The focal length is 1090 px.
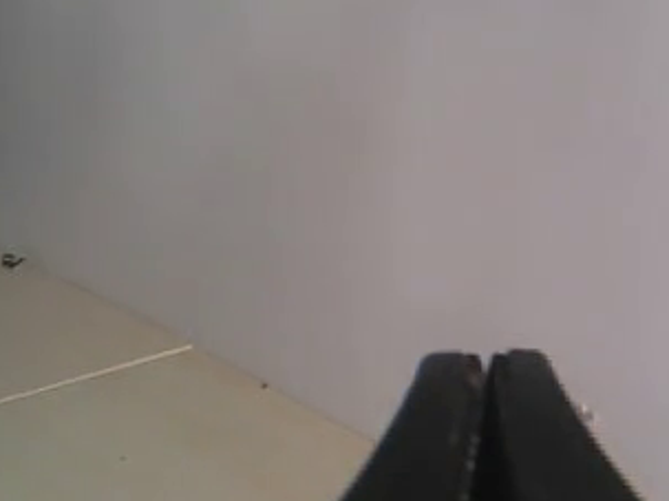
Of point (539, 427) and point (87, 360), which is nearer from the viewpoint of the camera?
point (539, 427)

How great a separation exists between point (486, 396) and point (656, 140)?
73.2cm

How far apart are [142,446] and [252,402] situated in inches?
5.44

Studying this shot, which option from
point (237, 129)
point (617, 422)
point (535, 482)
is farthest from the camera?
point (237, 129)

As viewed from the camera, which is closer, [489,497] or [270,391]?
[489,497]

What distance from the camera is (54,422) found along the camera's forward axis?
1106mm

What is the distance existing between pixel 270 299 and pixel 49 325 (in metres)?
0.294

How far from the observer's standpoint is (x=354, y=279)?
106.0 cm

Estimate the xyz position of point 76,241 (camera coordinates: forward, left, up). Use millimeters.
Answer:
(1343, 300, 14)

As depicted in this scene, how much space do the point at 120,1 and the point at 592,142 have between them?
569mm

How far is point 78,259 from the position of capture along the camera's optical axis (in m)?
1.349

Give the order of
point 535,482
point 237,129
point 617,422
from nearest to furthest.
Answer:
point 535,482
point 617,422
point 237,129

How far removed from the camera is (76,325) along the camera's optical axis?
1.304 metres

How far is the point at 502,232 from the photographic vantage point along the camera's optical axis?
92.3 centimetres

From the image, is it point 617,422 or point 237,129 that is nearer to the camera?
point 617,422

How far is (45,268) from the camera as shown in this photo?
4.596ft

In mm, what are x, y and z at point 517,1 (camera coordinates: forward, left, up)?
(839, -144, 197)

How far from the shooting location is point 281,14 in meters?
1.017

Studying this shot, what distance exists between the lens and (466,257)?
3.143 ft

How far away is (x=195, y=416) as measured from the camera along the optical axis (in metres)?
1.140

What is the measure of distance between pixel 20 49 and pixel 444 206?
1.998ft

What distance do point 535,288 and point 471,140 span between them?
0.137 m

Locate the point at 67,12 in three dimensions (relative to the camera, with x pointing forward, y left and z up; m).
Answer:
(1.230, 0.292, 0.264)
